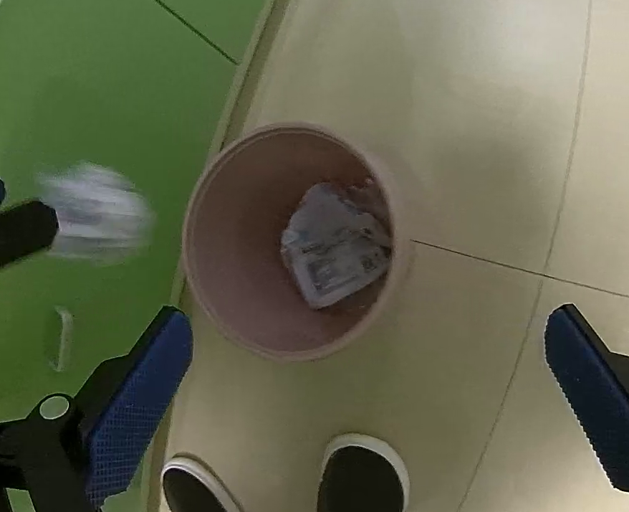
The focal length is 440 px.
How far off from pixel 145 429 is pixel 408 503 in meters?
0.56

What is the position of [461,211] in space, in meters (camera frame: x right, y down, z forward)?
(0.180, -0.053, 0.516)

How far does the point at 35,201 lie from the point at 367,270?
1.336 feet

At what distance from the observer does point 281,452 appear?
1.955 ft

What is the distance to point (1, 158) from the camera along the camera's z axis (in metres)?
0.30

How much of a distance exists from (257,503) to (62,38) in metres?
0.66

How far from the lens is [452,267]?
1.706 ft

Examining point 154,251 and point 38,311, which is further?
point 154,251

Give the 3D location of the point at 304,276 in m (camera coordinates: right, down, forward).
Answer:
(-0.013, 0.025, 0.530)

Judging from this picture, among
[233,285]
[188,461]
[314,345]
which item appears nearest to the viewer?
[314,345]

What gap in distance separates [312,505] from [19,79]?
0.63 m

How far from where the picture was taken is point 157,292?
569 millimetres

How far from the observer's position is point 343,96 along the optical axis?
1.857 ft

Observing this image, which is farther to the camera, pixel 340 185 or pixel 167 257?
pixel 167 257

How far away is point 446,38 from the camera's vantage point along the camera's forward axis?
1.708 feet

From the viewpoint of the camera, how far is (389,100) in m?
0.55

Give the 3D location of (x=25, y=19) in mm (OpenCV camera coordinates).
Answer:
(-245, -177, 264)

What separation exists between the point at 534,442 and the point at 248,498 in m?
0.43

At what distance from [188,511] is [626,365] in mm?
699

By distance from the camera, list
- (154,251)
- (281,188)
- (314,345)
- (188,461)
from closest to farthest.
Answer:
(314,345), (281,188), (154,251), (188,461)

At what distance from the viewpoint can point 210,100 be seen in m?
0.54

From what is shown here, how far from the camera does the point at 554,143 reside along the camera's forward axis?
1.565 feet

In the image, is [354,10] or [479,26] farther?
[354,10]
